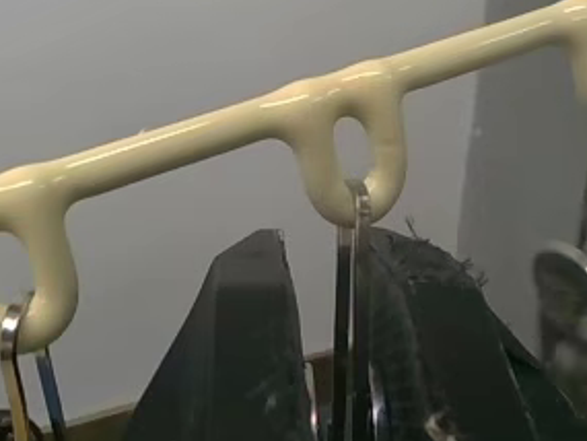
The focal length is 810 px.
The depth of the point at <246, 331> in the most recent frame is 77 millimetres.
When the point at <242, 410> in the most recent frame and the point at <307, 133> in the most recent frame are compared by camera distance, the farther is the point at <307, 133> in the most recent frame.
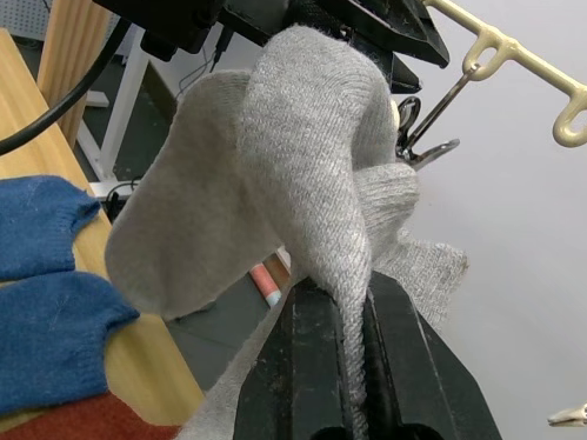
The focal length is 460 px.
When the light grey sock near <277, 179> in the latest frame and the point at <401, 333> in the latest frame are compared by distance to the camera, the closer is the point at <401, 333> in the latest frame.
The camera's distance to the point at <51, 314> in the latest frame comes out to 270 millimetres.
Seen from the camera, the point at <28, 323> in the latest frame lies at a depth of 259 millimetres.
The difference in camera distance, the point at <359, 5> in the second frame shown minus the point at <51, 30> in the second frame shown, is -254 millimetres.
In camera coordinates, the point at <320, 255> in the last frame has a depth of 81 millimetres.
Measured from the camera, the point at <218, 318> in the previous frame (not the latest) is 79 millimetres away.
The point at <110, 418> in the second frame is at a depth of 243 millimetres.
